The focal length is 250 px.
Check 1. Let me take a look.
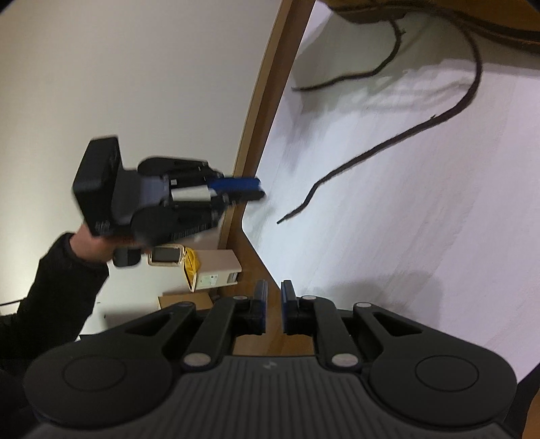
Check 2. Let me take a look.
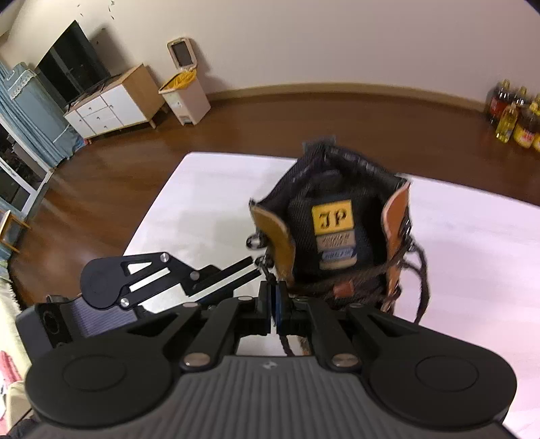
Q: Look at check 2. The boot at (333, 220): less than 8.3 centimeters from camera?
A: No.
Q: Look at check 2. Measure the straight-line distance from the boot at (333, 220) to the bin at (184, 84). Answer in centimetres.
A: 192.9 centimeters.
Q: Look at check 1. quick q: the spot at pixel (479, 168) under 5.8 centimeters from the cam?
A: No.
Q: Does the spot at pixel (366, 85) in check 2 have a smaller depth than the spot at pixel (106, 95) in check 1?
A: No.
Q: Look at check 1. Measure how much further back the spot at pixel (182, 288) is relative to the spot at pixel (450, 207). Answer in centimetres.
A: 203.4 centimeters.
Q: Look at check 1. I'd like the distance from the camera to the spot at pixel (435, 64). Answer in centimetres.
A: 13.3 centimeters.
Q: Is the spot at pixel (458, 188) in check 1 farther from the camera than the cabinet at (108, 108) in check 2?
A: No.
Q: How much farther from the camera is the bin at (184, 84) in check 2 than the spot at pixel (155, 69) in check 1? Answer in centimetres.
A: 40.9 centimeters.
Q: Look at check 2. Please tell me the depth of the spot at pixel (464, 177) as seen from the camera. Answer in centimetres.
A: 104.1 centimeters.
